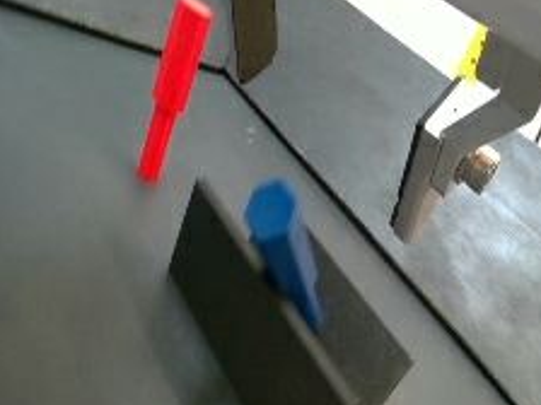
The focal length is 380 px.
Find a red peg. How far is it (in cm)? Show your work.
Pixel: (192, 22)
Endpoints: (154, 83), (189, 92)
Apparent span = √((189 - 154)² + (92 - 83)²) = 36 px
Actual span ≈ 2.3 cm
Depth = focal length · actual span / apparent span = 380 · 2.3 / 36 = 24.3 cm
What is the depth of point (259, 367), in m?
0.179
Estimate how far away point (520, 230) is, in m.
0.378
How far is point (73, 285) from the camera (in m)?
0.184
